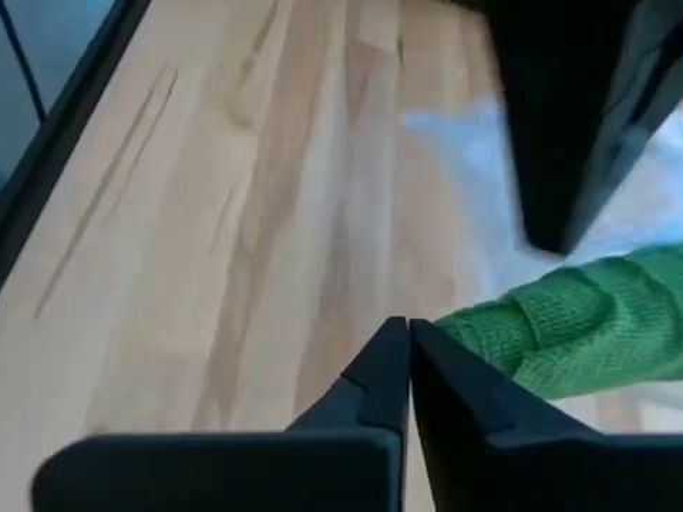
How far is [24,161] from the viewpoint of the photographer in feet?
0.826

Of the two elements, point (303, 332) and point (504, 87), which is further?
point (303, 332)

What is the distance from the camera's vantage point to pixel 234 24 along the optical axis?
0.346 meters

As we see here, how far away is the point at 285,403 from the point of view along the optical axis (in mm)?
222

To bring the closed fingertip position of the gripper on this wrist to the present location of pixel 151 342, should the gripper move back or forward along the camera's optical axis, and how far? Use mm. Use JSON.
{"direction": "forward", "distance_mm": 114}

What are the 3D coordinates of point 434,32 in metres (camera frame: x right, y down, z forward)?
(0.084, -0.201, 0.407)

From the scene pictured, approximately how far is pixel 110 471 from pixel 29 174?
0.264 metres

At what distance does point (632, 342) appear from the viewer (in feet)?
0.364

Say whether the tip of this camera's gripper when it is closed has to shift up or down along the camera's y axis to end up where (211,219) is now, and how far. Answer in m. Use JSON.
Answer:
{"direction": "up", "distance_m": 0.039}

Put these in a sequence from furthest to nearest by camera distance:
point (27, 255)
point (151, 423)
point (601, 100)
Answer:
point (27, 255)
point (151, 423)
point (601, 100)

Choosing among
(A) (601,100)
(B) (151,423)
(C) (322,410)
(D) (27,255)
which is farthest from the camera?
(D) (27,255)

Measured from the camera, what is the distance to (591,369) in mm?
109

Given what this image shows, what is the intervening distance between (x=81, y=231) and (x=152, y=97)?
103mm

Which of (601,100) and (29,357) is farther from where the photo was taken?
(29,357)

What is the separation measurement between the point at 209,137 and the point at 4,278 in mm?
132

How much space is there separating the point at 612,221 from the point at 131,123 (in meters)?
0.345

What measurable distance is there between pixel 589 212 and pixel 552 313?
26mm

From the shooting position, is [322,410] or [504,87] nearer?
[322,410]

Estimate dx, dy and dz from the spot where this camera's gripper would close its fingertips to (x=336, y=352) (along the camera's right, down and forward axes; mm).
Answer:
(-19, 31, 132)

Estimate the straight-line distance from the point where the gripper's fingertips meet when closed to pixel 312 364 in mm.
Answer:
135

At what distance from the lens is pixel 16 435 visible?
0.192m

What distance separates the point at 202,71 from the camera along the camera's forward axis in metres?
0.315

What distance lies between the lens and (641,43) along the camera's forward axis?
0.299 ft

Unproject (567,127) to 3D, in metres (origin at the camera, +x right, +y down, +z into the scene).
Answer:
(0.051, -0.029, 0.101)

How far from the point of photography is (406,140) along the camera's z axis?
331mm

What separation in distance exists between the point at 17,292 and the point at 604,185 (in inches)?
9.53

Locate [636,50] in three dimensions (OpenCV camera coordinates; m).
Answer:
(0.061, -0.043, 0.091)
